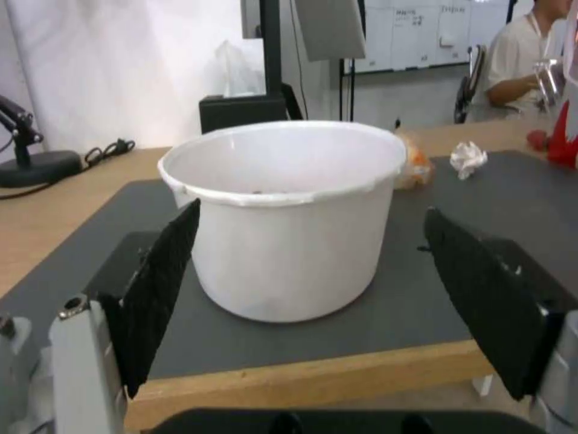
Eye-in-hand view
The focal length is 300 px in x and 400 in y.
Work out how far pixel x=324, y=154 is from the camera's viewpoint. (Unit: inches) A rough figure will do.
approx. 14 in

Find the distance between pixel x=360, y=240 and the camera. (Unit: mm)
approx. 232 mm

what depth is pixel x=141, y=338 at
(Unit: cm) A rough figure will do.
approx. 8 cm

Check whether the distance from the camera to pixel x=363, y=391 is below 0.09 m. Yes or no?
no

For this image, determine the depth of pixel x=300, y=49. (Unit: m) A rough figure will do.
approx. 2.68 m

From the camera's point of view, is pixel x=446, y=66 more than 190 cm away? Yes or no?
yes

